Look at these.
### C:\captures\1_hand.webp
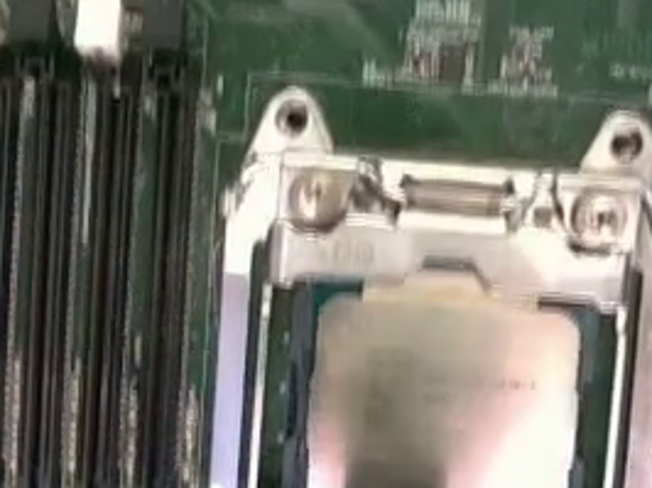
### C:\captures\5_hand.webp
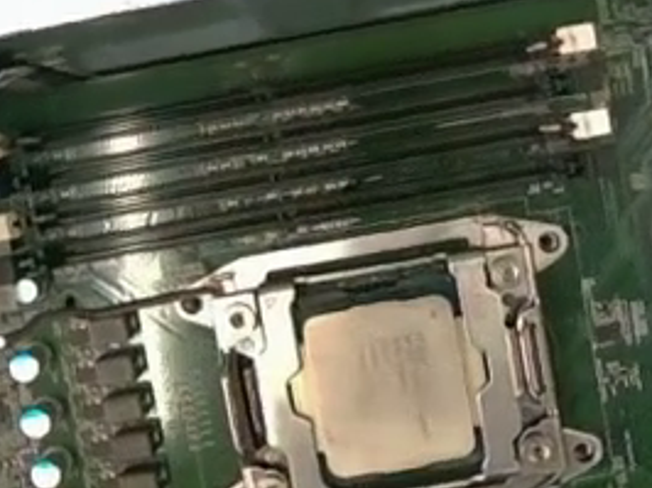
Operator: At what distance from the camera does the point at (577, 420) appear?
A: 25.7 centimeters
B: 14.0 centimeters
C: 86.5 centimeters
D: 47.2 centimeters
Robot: A: 25.7 centimeters
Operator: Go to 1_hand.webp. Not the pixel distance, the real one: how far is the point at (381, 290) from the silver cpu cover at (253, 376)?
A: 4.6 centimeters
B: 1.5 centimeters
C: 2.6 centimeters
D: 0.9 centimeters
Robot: C: 2.6 centimeters
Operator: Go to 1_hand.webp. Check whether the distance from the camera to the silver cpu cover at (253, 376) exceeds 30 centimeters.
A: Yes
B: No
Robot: B: No
